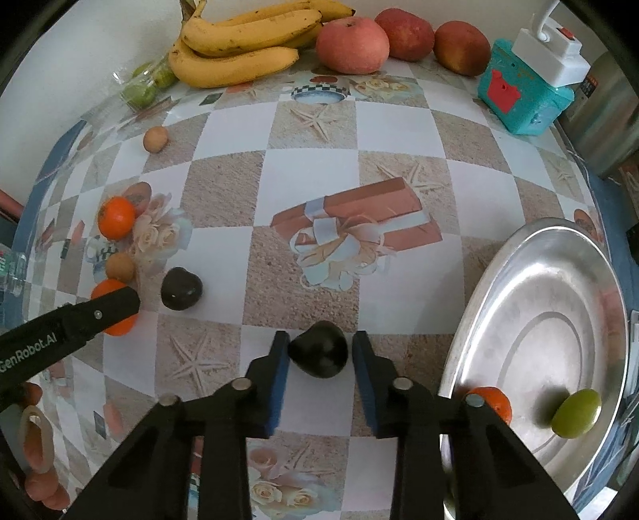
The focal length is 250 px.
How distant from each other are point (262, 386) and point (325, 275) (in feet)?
0.24

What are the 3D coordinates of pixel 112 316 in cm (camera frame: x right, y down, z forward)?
(-12.1, 2.4, 10.5)

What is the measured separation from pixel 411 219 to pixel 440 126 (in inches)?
4.01

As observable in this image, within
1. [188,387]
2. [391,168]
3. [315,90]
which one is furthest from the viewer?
[315,90]

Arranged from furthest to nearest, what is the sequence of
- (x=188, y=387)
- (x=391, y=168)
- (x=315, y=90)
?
(x=315, y=90)
(x=391, y=168)
(x=188, y=387)

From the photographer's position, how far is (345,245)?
5.60 inches

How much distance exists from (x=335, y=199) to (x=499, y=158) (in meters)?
0.15

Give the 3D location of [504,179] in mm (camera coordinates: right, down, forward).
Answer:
(150, -77, 144)

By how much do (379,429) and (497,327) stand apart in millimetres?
111

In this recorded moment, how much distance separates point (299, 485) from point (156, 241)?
19.8cm

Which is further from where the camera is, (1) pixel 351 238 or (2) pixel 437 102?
(2) pixel 437 102

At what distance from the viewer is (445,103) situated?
16.7 centimetres

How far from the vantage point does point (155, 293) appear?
14.7cm

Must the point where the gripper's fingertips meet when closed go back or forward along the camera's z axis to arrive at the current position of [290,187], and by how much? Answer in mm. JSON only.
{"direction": "forward", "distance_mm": 24}

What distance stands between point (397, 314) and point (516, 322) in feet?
0.29

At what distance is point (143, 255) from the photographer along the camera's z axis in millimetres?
155

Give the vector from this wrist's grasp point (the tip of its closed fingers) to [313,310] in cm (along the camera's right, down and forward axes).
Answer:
(-0.4, -1.7, 0.7)

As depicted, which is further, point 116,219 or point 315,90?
point 315,90

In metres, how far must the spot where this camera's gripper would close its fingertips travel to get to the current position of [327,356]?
0.02

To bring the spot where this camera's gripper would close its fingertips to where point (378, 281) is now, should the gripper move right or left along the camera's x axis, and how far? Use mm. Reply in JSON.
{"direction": "right", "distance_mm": 33}

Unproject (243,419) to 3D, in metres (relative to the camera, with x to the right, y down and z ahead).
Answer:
(-0.024, 0.045, 0.065)

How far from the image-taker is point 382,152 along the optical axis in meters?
0.15

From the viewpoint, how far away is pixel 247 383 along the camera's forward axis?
3.08 inches

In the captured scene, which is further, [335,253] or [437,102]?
[437,102]

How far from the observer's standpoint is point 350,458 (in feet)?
0.37

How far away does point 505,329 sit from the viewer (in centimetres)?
12.1

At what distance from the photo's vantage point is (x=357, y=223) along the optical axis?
14.5 cm
